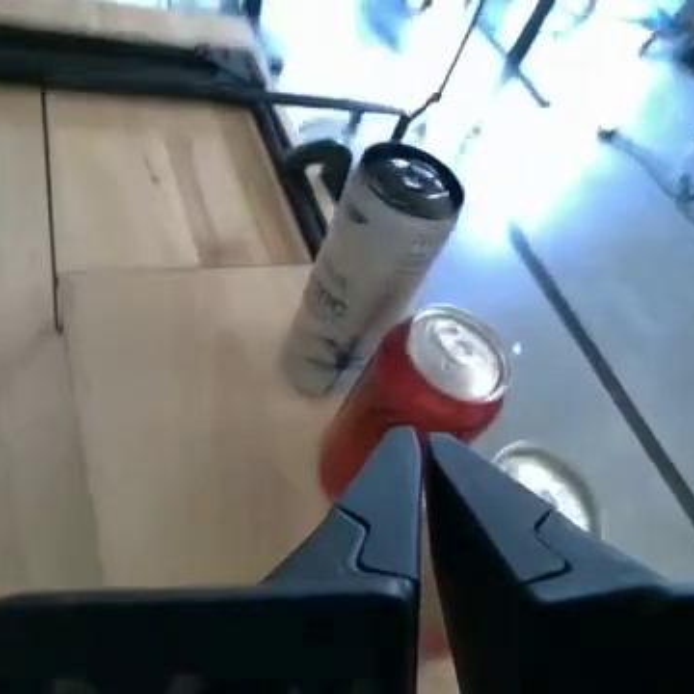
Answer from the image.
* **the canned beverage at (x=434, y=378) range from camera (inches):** 11
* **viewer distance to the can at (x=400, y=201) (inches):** 11
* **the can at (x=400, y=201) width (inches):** 2
